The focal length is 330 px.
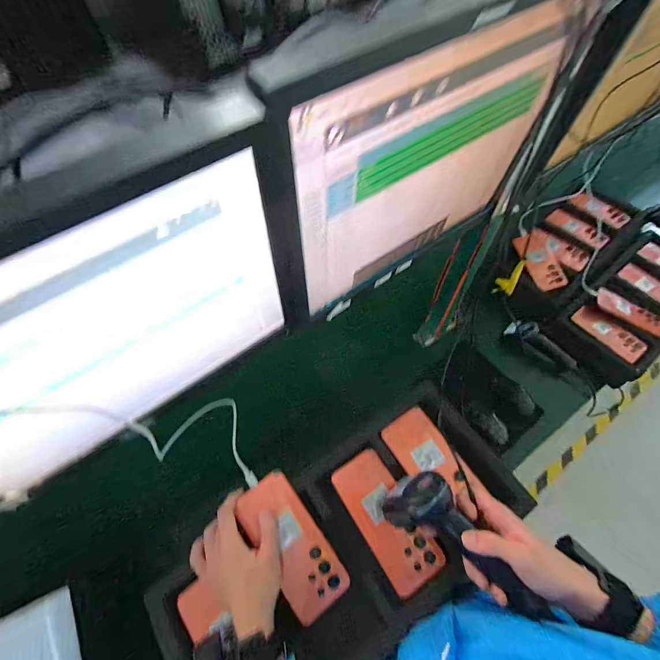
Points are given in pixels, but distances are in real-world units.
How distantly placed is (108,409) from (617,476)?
5.555ft

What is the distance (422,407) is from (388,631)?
282mm

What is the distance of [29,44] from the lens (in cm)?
27.4

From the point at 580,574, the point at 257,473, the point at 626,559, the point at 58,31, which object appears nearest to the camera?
the point at 58,31

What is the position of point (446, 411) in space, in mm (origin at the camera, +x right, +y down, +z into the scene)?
(181, 126, 516)

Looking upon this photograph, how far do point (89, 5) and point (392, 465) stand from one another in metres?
0.60

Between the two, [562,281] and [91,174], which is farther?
[562,281]

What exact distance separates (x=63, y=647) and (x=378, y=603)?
52.2 cm

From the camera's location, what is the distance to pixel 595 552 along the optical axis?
122.7cm

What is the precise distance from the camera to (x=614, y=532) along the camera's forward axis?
3.988 ft

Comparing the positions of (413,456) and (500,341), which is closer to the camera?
(413,456)

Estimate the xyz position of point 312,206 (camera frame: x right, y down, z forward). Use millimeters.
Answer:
(-15, -104, 278)

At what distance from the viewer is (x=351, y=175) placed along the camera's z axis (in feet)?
0.92

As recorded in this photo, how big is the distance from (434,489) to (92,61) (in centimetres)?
56.1

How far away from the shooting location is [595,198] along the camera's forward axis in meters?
1.05

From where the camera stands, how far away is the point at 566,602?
30.9 centimetres

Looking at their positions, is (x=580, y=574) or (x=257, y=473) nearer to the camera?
(x=580, y=574)

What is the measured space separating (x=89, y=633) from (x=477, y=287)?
1034 mm

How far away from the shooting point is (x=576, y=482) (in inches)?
51.57

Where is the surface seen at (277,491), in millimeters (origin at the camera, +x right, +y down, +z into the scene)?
(-73, 223, 458)

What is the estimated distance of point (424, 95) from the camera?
10.31 inches

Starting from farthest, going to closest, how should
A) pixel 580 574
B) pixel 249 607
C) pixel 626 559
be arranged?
pixel 626 559 > pixel 249 607 > pixel 580 574

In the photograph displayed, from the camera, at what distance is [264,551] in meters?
0.41
